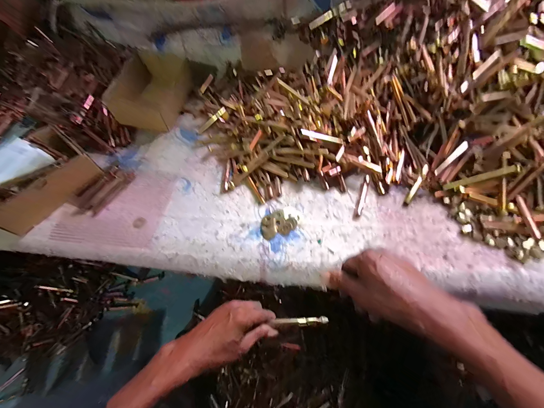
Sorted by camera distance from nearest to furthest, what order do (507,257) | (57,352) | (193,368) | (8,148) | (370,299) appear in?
(370,299) → (193,368) → (507,257) → (8,148) → (57,352)

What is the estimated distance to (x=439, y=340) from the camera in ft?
0.707

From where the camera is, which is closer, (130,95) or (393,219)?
(393,219)

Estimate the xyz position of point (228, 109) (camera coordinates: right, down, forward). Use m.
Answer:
(-0.101, -0.221, 0.556)

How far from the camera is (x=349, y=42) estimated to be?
55.7cm

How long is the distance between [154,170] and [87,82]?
1.058ft

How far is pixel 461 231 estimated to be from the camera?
379 millimetres

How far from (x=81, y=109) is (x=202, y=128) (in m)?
0.289

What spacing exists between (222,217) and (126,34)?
0.726 m

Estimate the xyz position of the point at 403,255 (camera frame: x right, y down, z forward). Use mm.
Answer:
(205, 79, 371)

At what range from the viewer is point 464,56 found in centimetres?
41.4

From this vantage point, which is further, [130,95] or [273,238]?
[130,95]

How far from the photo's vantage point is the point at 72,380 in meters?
0.717

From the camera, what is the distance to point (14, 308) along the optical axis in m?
0.758

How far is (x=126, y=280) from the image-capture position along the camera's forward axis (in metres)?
0.887

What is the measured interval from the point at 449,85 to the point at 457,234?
0.266 metres

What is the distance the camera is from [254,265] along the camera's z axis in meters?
0.387

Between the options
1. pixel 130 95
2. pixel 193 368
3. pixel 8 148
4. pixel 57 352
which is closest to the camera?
pixel 193 368

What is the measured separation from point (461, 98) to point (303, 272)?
0.410m

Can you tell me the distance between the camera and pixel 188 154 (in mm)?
528

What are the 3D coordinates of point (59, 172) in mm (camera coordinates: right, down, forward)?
(-392, -57, 441)

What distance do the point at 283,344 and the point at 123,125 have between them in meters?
0.639
